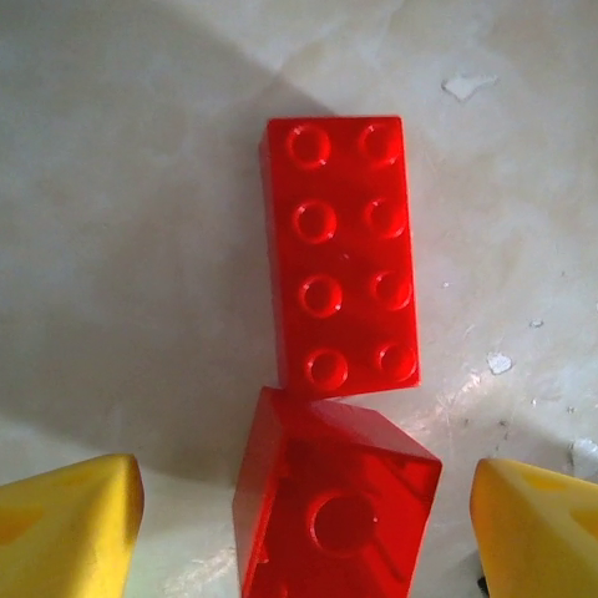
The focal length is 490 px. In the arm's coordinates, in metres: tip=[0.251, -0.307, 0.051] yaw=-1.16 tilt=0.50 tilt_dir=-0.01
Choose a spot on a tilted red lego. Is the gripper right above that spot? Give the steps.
Tilted red lego: pixel (334, 491)
Where the gripper would land: (307, 482)
Error right in the picture ≈ 0.004 m
Error up in the picture ≈ -0.001 m
Picture right, in the arm's axes = (cos(yaw), sin(yaw)) = (cos(-1.16), sin(-1.16)) = (0.399, -0.917)
Picture up, in the arm's axes = (-sin(yaw), cos(yaw)) = (0.917, 0.399)
Move = error right · picture right + error up · picture up = 0.004 · (0.399, -0.917) + (-0.001) · (0.917, 0.399) = (0.001, -0.004) m
New position = tip + move = (0.251, -0.307) + (0.001, -0.004) = (0.252, -0.311) m
Length of the move = √(0.001² + (-0.004)²) = 0.004 m
Lined up (within 0.02 m)? 0.004 < 0.02, so yes
